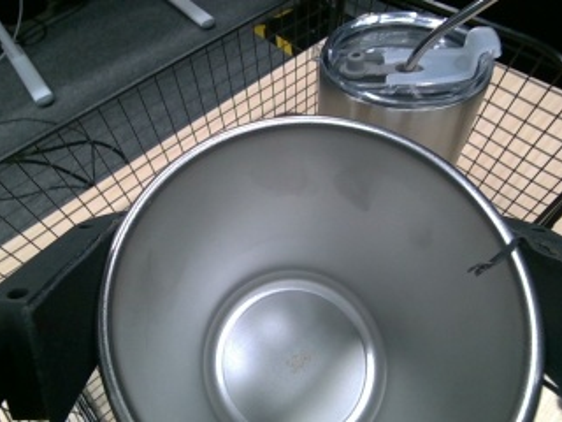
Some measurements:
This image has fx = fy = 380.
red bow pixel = not found
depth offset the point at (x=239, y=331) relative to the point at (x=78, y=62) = -148.2cm
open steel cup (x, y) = (x=322, y=282)
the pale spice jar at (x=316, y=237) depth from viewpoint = not in frame
